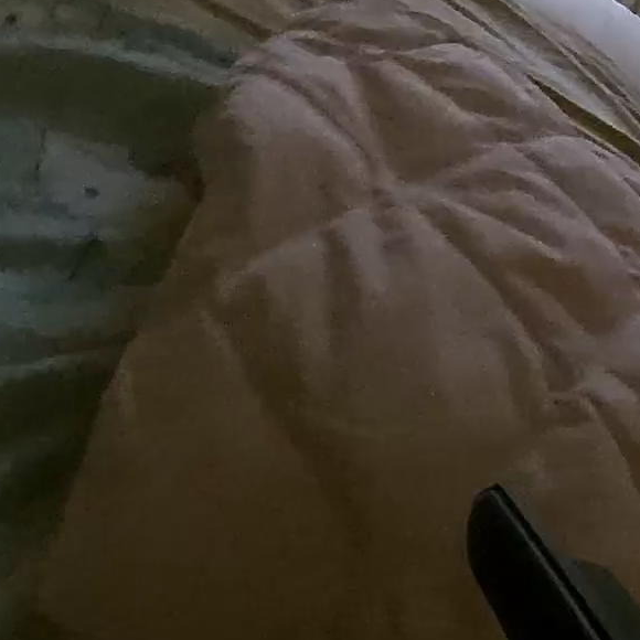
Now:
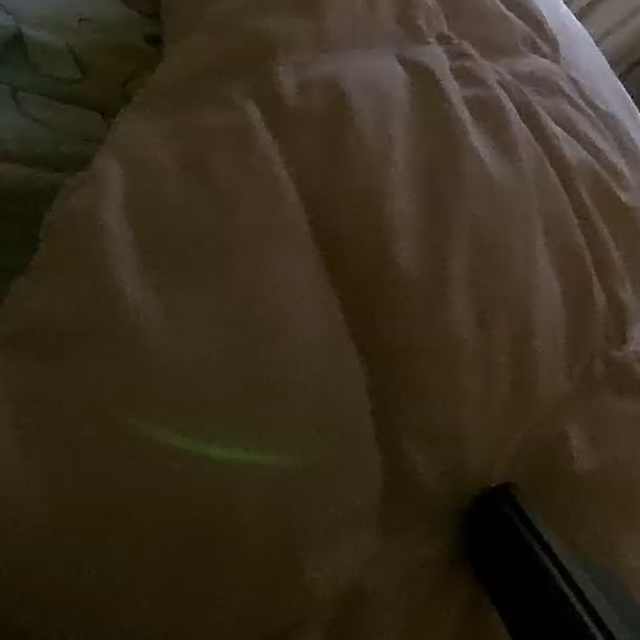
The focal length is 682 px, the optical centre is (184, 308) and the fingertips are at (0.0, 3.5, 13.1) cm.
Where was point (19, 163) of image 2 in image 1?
[109, 346]
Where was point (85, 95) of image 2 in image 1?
[151, 274]
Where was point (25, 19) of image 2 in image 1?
[97, 222]
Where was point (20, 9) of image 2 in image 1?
[91, 215]
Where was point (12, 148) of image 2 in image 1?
[105, 333]
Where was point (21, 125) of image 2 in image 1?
[108, 312]
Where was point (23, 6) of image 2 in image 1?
[93, 211]
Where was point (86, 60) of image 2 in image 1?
[148, 242]
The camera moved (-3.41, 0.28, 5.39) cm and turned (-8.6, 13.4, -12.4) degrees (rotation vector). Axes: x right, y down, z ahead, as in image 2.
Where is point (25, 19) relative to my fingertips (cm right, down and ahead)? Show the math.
In image 1: (97, 222)
Lens distortion: too large to triangulate
Depth ≈ 19.3 cm
Right of the camera ≈ -4.9 cm
Down from the camera ≈ -8.9 cm
Offset = (right, down, depth) - fingertips = (-4.9, -8.9, 19.3) - (0.0, 3.5, 13.1) = (-4.9, -12.4, 6.2) cm
Is that point where the fingertips would close? no
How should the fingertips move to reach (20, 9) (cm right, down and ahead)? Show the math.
In image 1: (91, 215)
Lens distortion: too large to triangulate
Depth ≈ 19.4 cm
Right of the camera ≈ -5.1 cm
Down from the camera ≈ -9.3 cm
Offset = (right, down, depth) - fingertips = (-5.1, -9.3, 19.4) - (0.0, 3.5, 13.1) = (-5.1, -12.8, 6.3) cm
Is that point where the fingertips would close? no
